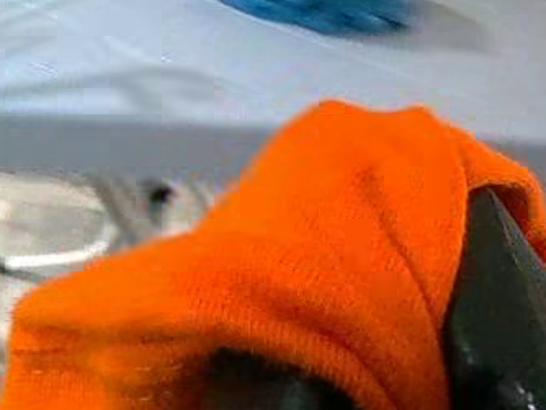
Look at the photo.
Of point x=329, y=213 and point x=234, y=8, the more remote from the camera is point x=234, y=8.
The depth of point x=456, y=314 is 63 mm.
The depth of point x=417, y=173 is 71 mm.
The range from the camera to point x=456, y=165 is 74 mm.
